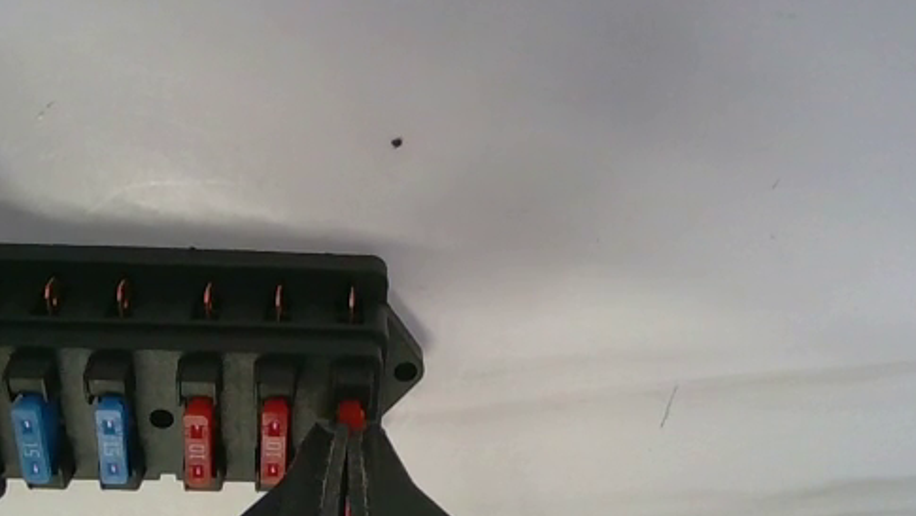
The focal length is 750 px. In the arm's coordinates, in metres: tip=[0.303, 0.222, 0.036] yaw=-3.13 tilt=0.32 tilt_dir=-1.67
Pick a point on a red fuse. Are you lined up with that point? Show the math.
Red fuse: pixel (197, 414)
Spot straight below the gripper: (332, 344)
Gap right in the picture ≈ -0.025 m
Gap up in the picture ≈ 0.009 m (measured parallel to the ground, though from here the point appears below the landing spot)
Picture right, in the arm's axes = (cos(yaw), sin(yaw)) = (cos(-3.13), sin(-3.13)) = (-1.000, -0.012)
Picture up, in the arm's axes = (-sin(yaw), cos(yaw)) = (0.012, -1.000)
Move = gap right × picture right + gap up × picture up = -0.025 × (-1.000, -0.012) + 0.009 × (0.012, -1.000) = (0.025, -0.009) m
New position = tip + move = (0.303, 0.222) + (0.025, -0.009) = (0.328, 0.213) m
Distance to move = √(0.025² + (-0.009)²) = 0.027 m
Lined up (within 0.02 m)? 0.027 ≥ 0.02, so no
